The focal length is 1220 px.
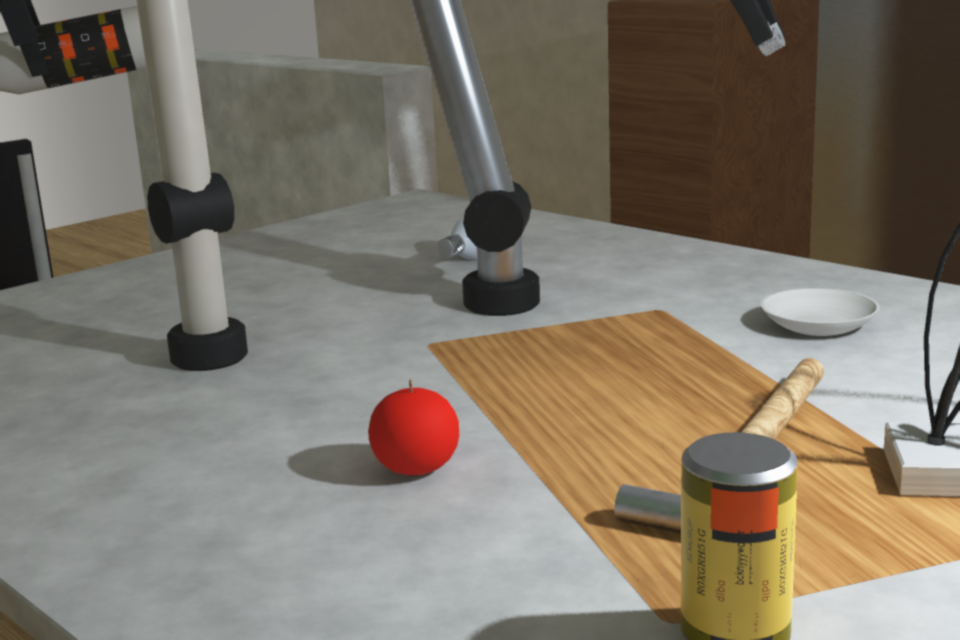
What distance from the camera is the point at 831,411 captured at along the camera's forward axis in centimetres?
106.6

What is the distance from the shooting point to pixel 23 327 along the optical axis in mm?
1408

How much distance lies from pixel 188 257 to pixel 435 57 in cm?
33.7

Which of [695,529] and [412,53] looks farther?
[412,53]

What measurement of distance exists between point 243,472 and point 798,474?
44.6 centimetres

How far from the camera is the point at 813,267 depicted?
1.486 m

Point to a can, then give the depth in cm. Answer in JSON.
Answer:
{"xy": [737, 538], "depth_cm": 69.0}

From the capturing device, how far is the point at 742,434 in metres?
0.732

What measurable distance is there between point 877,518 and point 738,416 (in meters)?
0.205

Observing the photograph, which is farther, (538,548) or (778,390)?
(778,390)

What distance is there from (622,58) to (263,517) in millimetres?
2030

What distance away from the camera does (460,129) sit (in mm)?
1320

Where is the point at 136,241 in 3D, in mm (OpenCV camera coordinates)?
(-1465, -335, 5206)

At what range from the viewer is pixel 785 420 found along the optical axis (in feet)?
3.328

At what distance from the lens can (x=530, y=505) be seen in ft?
3.030

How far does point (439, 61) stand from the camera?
1300 mm

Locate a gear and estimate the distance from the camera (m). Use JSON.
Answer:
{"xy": [773, 43], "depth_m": 1.254}

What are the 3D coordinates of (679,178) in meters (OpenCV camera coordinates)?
(0.445, -0.316, 2.723)

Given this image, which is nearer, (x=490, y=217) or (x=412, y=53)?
(x=490, y=217)
